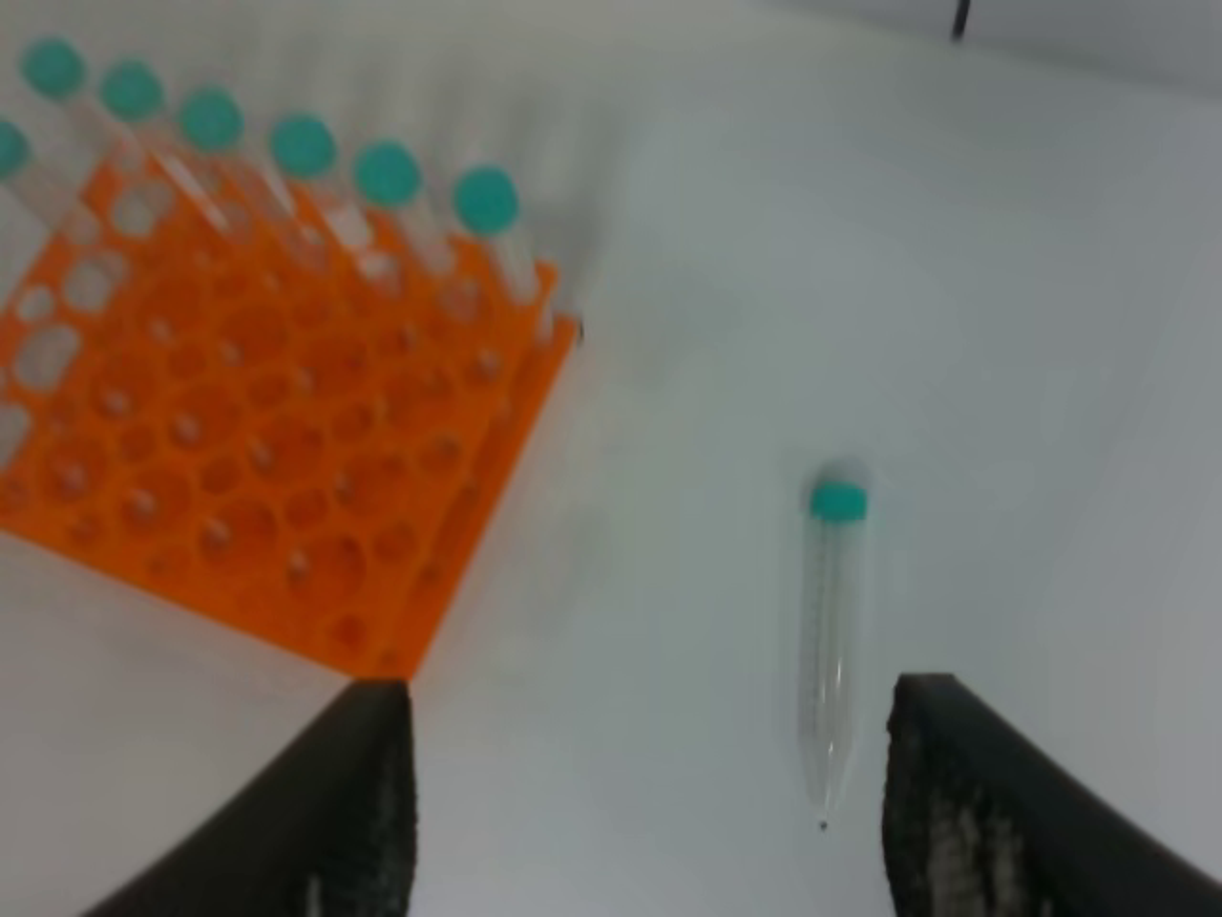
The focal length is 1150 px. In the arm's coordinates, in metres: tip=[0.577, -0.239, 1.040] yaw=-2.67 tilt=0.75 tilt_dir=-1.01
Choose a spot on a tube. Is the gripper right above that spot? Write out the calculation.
Tube: at (831, 640)
Spot straight below the gripper: (697, 853)
Gap right in the picture ≈ 0.050 m
Gap up in the picture ≈ 0.070 m
Picture right, in the arm's axes = (cos(yaw), sin(yaw)) = (cos(-2.67), sin(-2.67)) = (-0.891, -0.454)
Picture up, in the arm's axes = (-sin(yaw), cos(yaw)) = (0.454, -0.891)
Move = gap right · picture right + gap up · picture up = 0.050 · (-0.891, -0.454) + 0.070 · (0.454, -0.891) = (-0.013, -0.085) m
New position = tip + move = (0.577, -0.239) + (-0.013, -0.085) = (0.564, -0.324) m
Length of the move = √((-0.013)² + (-0.085)²) = 0.086 m
Lined up (within 0.02 m)? 0.086 ≥ 0.02, so no
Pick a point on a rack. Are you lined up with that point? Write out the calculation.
Rack: at (251, 480)
Spot straight below the gripper: (697, 853)
Gap right in the picture ≈ -0.152 m
Gap up in the picture ≈ 0.126 m
Picture right, in the arm's axes = (cos(yaw), sin(yaw)) = (cos(-2.67), sin(-2.67)) = (-0.891, -0.454)
Picture up, in the arm's axes = (-sin(yaw), cos(yaw)) = (0.454, -0.891)
Move = gap right · picture right + gap up · picture up = -0.152 · (-0.891, -0.454) + 0.126 · (0.454, -0.891) = (0.193, -0.043) m
New position = tip + move = (0.577, -0.239) + (0.193, -0.043) = (0.770, -0.282) m
Length of the move = √(0.193² + (-0.043)²) = 0.198 m
Lined up (within 0.02 m)? 0.198 ≥ 0.02, so no
